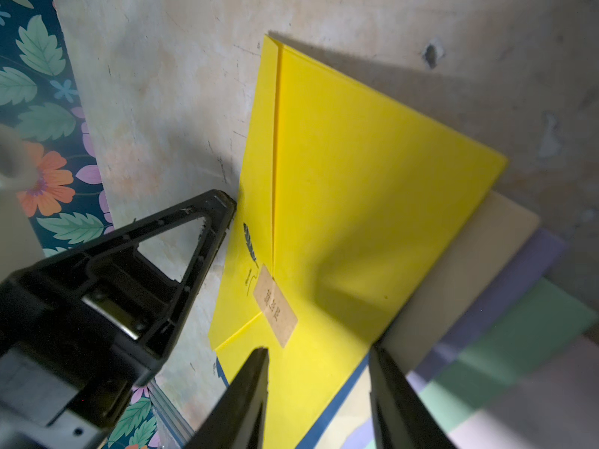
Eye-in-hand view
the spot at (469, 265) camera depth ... 7.8 cm
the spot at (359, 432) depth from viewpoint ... 12.5 cm
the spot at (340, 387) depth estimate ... 12.4 cm
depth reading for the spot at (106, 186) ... 38.4 cm
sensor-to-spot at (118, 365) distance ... 11.1 cm
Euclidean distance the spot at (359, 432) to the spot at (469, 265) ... 9.9 cm
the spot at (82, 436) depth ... 9.5 cm
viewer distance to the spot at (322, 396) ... 13.5 cm
